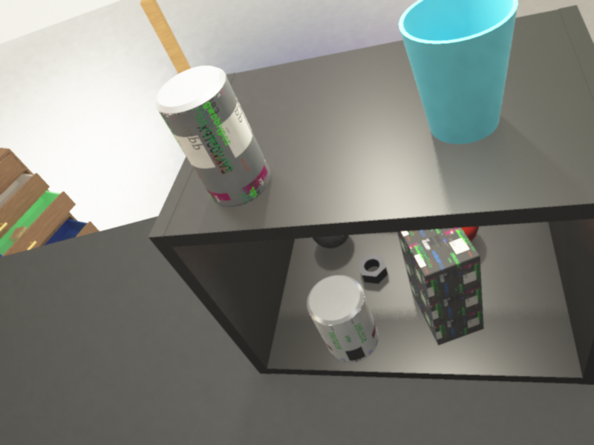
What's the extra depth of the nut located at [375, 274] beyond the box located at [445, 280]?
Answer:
7 inches
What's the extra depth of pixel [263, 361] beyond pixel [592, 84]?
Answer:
10 inches
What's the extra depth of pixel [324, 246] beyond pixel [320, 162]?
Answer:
12 inches
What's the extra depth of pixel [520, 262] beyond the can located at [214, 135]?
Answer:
11 inches
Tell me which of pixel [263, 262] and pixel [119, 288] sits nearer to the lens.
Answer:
pixel [263, 262]
